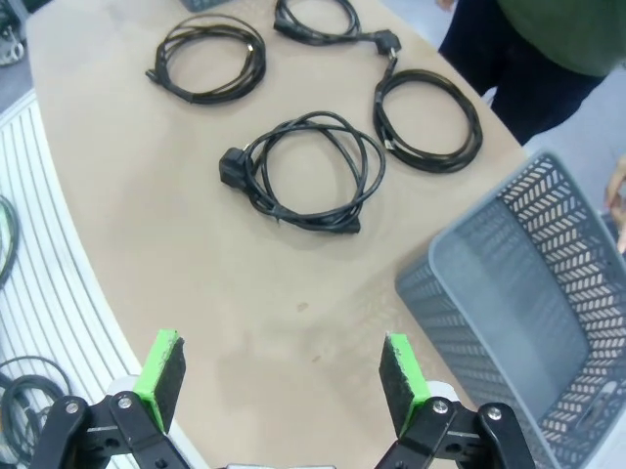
What's the span of the black plug at <233, 160> along its longest direction? Answer: 46 mm
Compute the depth of the grey basket at <515, 290> in camera coordinates. Answer: 404 mm
i need the depth for the black plug at <233, 160> Answer: 380 mm
